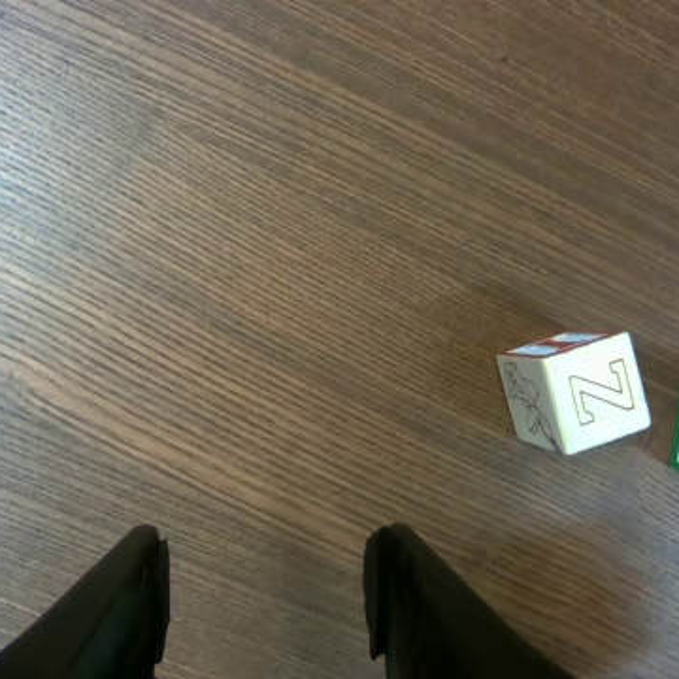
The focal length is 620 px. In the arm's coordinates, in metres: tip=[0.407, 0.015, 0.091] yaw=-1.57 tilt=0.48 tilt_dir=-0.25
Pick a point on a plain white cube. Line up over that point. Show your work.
Plain white cube: at (570, 376)
Where the gripper would land: (233, 447)
Gap right in the picture ≈ 0.097 m
Gap up in the picture ≈ 0.025 m
Picture right, in the arm's axes = (cos(yaw), sin(yaw)) = (cos(-1.57), sin(-1.57)) = (0.001, -1.000)
Picture up, in the arm's axes = (-sin(yaw), cos(yaw)) = (1.000, 0.001)
Move = gap right · picture right + gap up · picture up = 0.097 · (0.001, -1.000) + 0.025 · (1.000, 0.001) = (0.025, -0.097) m
New position = tip + move = (0.407, 0.015) + (0.025, -0.097) = (0.432, -0.082) m
Distance to move = √(0.025² + (-0.097)²) = 0.100 m
Lined up to begin with (within 0.02 m)? 0.100 ≥ 0.02, so no
